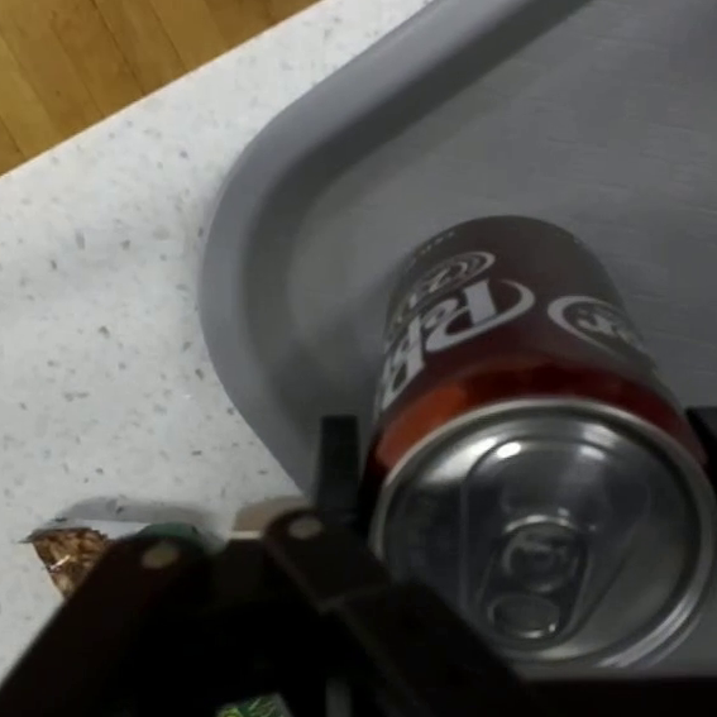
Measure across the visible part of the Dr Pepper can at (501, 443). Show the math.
Physical size ≈ 5.0 cm
Endpoints: (373, 446), (694, 439)
Size in pixels = √((694 − 373)² + (446 − 439)²) = 321 px
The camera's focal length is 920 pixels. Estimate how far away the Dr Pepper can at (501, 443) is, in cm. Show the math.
Depth = focal length × physical size / size in pixels = 920 × 5.0 / 321 = 14.3 cm
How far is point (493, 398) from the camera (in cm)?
14.2
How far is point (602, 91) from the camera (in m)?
0.21
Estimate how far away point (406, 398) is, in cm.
15.7
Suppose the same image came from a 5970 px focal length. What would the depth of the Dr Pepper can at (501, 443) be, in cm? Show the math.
Depth = focal length × physical size / size in pixels = 5970 × 5.0 / 321 = 93.0 cm
